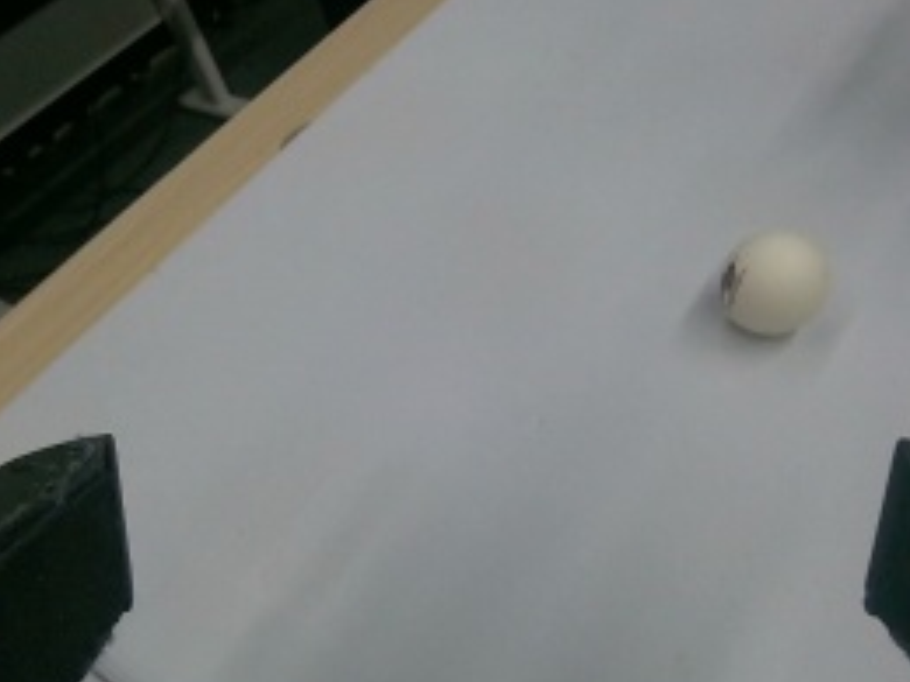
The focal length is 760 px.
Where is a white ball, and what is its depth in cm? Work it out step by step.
Pixel: (778, 281)
Opposite edges: (722, 283), (827, 283)
Size in the image = 827 − 722 = 105 px
Real size ≈ 3.8 cm
Depth = focal length × real size ÷ size in the image = 760 × 3.8 ÷ 105 = 27.5 cm
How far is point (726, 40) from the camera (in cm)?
44.7
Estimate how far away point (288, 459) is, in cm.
33.4
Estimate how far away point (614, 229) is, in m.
0.376
